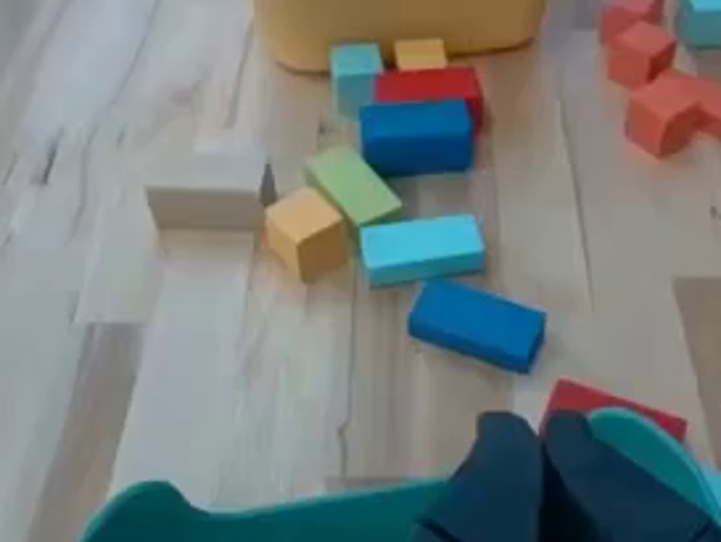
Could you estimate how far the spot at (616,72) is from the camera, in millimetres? 535 mm or so.
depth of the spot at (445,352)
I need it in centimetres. 40.7 cm from the camera.
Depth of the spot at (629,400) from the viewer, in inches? 15.1 in from the camera.
